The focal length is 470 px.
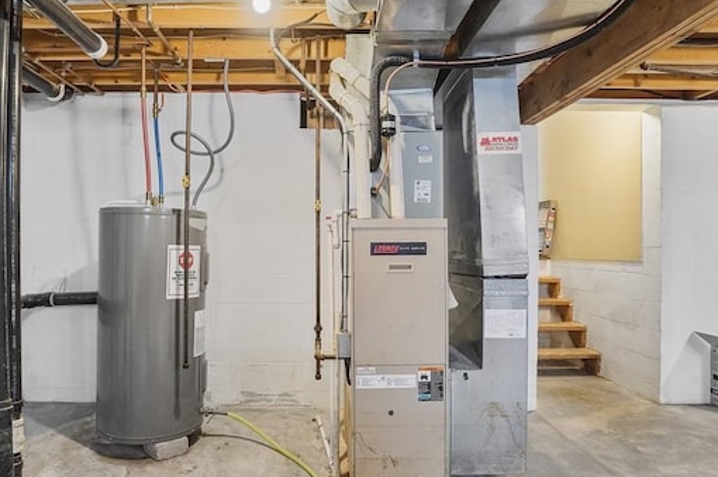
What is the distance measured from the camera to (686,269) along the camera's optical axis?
3.80 m

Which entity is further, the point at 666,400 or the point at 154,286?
the point at 666,400

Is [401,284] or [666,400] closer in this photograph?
[401,284]

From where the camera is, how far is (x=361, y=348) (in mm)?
2181

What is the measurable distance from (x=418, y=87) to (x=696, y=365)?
304 cm

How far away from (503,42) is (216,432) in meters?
2.69

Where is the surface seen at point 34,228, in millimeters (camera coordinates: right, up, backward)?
(-2393, 74, -3301)

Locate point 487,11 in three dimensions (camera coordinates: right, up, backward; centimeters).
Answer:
(50, 89, -194)

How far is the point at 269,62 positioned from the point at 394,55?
1367mm

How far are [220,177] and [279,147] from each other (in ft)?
1.63

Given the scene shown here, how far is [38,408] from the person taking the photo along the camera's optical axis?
312 cm

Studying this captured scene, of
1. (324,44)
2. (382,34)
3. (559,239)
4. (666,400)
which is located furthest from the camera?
(559,239)

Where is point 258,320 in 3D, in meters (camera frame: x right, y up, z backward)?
(-0.75, -0.61, -3.42)

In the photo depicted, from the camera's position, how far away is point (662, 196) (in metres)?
3.81

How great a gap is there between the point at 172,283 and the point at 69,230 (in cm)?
137

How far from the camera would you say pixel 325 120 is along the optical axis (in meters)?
3.49

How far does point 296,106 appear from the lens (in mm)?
3512

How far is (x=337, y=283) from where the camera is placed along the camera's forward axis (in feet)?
8.55

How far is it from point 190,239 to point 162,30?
50.9 inches

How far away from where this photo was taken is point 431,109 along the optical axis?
273 centimetres

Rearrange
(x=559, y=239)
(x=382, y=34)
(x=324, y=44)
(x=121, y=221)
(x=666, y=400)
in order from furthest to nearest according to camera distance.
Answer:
1. (x=559, y=239)
2. (x=666, y=400)
3. (x=324, y=44)
4. (x=121, y=221)
5. (x=382, y=34)

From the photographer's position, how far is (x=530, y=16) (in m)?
1.92

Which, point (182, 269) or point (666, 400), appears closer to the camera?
point (182, 269)
